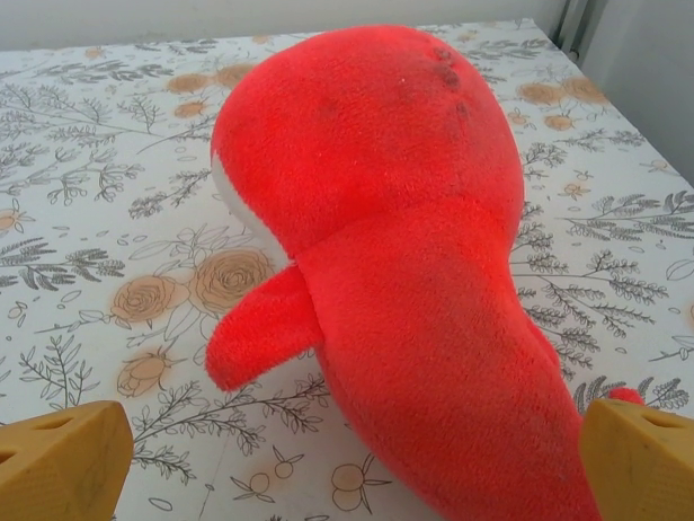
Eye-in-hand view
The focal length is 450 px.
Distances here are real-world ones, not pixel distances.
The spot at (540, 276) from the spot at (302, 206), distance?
They're about 0.130 m apart.
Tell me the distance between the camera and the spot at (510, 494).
Around 0.114 m.
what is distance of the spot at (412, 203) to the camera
0.134 m from the camera.
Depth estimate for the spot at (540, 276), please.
The spot at (540, 276) sits about 0.211 m away.
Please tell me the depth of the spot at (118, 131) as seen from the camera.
It's about 0.297 m away.
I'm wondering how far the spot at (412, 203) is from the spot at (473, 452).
Approximately 0.071 m.
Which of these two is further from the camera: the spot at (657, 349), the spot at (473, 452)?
Looks like the spot at (657, 349).
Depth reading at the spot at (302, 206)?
Looks like 0.141 m.
